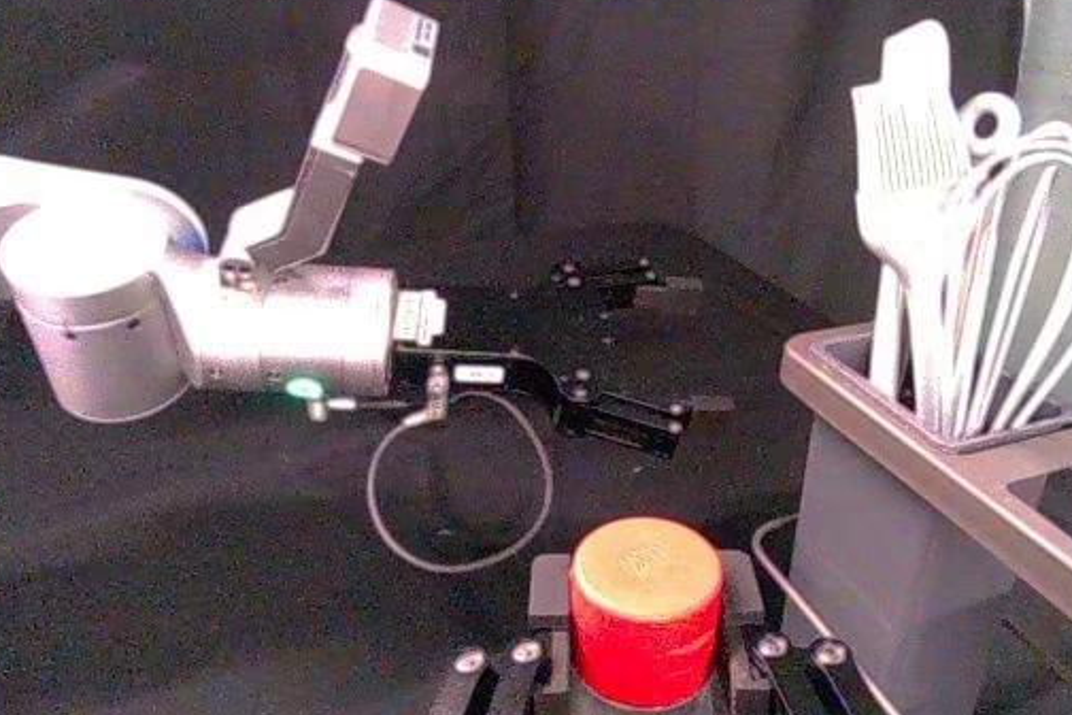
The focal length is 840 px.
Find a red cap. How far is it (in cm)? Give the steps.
Position in the image: (647, 618)
Edge pixels: (646, 518), (646, 709)
Size in the image = 709 - 518 = 191 px
Real size ~ 3.1 cm
Distance = focal length * real size / size in the image = 840 * 3.1 / 191 = 13.6 cm
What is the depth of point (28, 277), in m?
0.313
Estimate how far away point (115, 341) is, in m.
0.331
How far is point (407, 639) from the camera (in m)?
0.362
